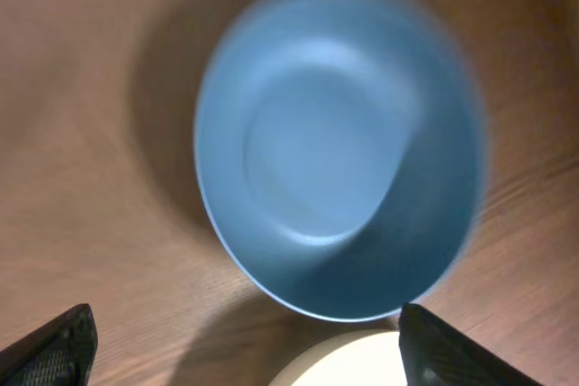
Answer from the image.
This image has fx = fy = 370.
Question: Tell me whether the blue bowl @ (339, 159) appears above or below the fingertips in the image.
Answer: The blue bowl @ (339, 159) appears above the fingertips in the image.

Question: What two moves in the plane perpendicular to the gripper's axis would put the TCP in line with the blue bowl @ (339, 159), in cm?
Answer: Shift 7.4 centimeters right and 2.1 centimeters down.

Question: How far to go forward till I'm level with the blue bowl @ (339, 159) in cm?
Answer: The blue bowl @ (339, 159): 18.8 centimeters.

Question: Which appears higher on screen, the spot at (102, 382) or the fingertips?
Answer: In the shot, the fingertips appear higher than the spot at (102, 382).

